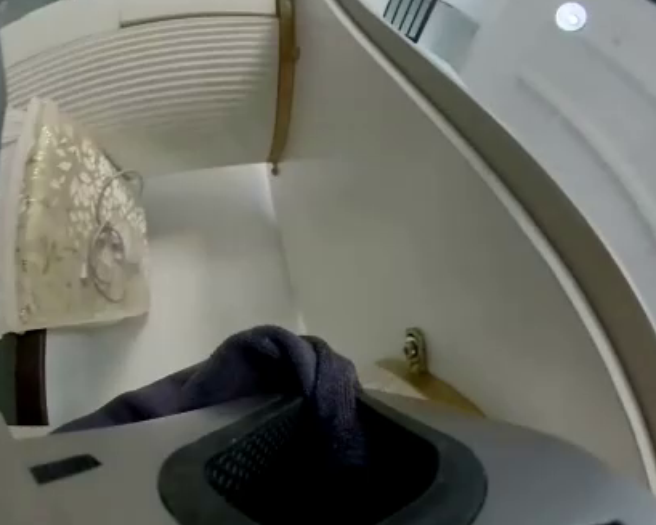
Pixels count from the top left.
Operator: What's the distance to point (376, 159) from the camera position? Answer in a sentence.
Robot: Its depth is about 17.4 centimeters.
Operator: Which is nearer to us in this shot, point (223, 56) or point (265, 177)? Answer in a sentence.
Robot: Point (223, 56) is closer.
Operator: Give the pixel coordinates of any cloth.
Robot: (332, 387)
